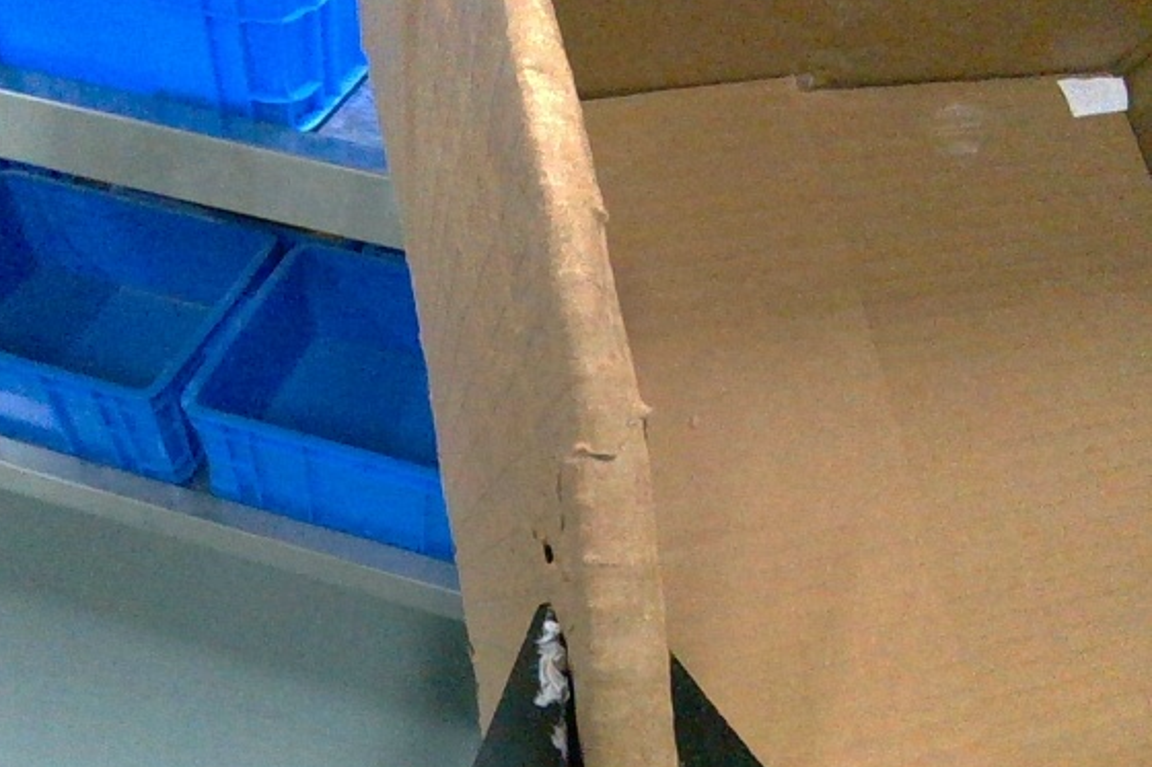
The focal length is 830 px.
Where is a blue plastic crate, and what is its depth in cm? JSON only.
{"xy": [321, 447], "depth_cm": 85.4}
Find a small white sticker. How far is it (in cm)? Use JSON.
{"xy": [1095, 93], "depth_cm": 33.5}
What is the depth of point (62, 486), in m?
0.94
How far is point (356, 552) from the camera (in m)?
0.94
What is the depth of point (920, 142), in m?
0.32
